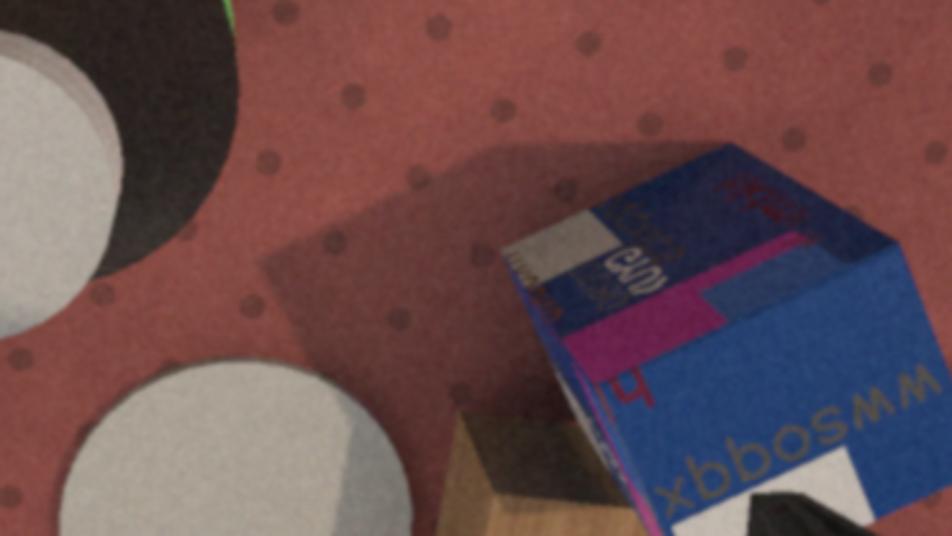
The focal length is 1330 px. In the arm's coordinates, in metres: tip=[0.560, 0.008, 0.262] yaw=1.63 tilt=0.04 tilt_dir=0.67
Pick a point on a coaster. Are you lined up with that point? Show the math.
Coaster: at (234, 519)
Spot straight below the gripper: (252, 99)
Offset right in the image ≈ -0.001 m
Offset up in the image ≈ -0.106 m
Image right, in the arm's axes = (cos(yaw), sin(yaw)) = (cos(1.63), sin(1.63)) = (-0.059, 0.998)
Image up, in the arm's axes = (-sin(yaw), cos(yaw)) = (-0.998, -0.059)
Move = offset right × image right + offset up × image up = -0.001 × (-0.059, 0.998) + (-0.106) × (-0.998, -0.059) = (0.106, 0.005) m
New position = tip + move = (0.560, 0.008) + (0.106, 0.005) = (0.666, 0.013) m
Distance to move = √(0.106² + 0.005²) = 0.106 m
Lined up (within 0.02 m)? 0.106 ≥ 0.02, so no
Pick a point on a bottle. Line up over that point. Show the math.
Bottle: at (6, 126)
Spot straight below the gripper: (252, 99)
Offset right in the image ≈ -0.032 m
Offset up in the image ≈ 0.033 m, ignoring height (the point only appears below the landing spot because of the viewpoint)
Image right, in the arm's axes = (cos(yaw), sin(yaw)) = (cos(1.63), sin(1.63)) = (-0.059, 0.998)
Image up, in the arm's axes = (-sin(yaw), cos(yaw)) = (-0.998, -0.059)
Move = offset right × image right + offset up × image up = -0.032 × (-0.059, 0.998) + 0.033 × (-0.998, -0.059) = (-0.031, -0.034) m
New position = tip + move = (0.560, 0.008) + (-0.031, -0.034) = (0.529, -0.026) m
Distance to move = √((-0.031)² + (-0.034)²) = 0.046 m
Already lined up (within 0.02 m)? 0.046 ≥ 0.02, so no
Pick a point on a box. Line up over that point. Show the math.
Box: at (742, 357)
Spot straight below the gripper: (252, 99)
Offset right in the image ≈ 0.088 m
Offset up in the image ≈ -0.029 m
Image right, in the arm's axes = (cos(yaw), sin(yaw)) = (cos(1.63), sin(1.63)) = (-0.059, 0.998)
Image up, in the arm's axes = (-sin(yaw), cos(yaw)) = (-0.998, -0.059)
Move = offset right × image right + offset up × image up = 0.088 × (-0.059, 0.998) + (-0.029) × (-0.998, -0.059) = (0.024, 0.090) m
New position = tip + move = (0.560, 0.008) + (0.024, 0.090) = (0.584, 0.098) m
Distance to move = √(0.024² + 0.090²) = 0.093 m
Already lined up (within 0.02 m)? 0.093 ≥ 0.02, so no
